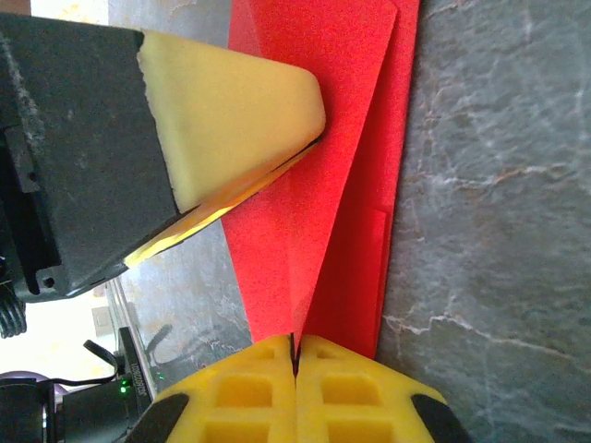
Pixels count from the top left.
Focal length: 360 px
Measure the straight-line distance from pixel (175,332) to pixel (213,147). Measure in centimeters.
Close to 19.6 centimeters.
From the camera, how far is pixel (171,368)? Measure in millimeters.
The camera is 253 millimeters from pixel (171,368).
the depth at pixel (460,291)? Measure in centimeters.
About 6.5 centimeters.
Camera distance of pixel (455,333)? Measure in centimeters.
About 6.6 centimeters from the camera.
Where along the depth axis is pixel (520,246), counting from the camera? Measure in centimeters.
It's about 5.6 centimeters away.
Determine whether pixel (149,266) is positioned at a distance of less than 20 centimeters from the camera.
No
